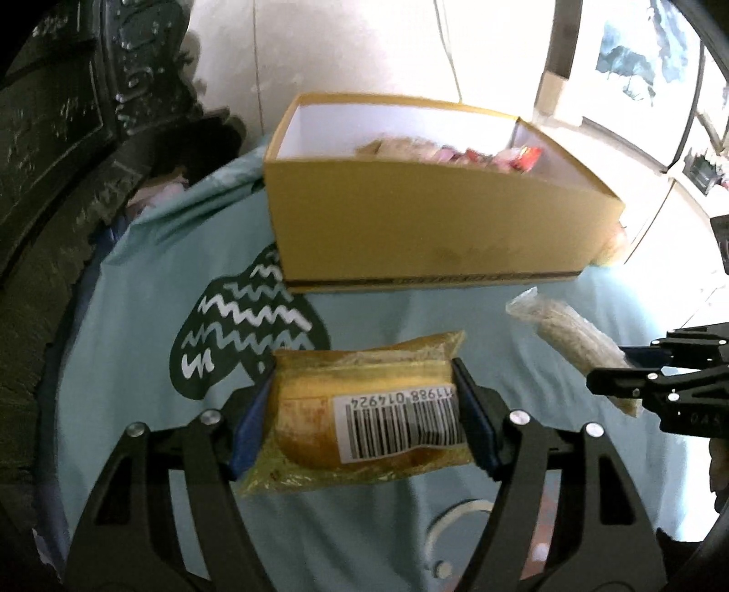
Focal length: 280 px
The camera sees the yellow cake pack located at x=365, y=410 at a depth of 8.8 cm.
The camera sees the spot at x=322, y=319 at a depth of 22.0 cm.
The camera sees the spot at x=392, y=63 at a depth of 30.9 cm.
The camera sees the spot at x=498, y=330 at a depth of 22.1 cm.
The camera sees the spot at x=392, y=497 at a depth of 13.9 cm.
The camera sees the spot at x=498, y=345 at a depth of 21.2 cm.
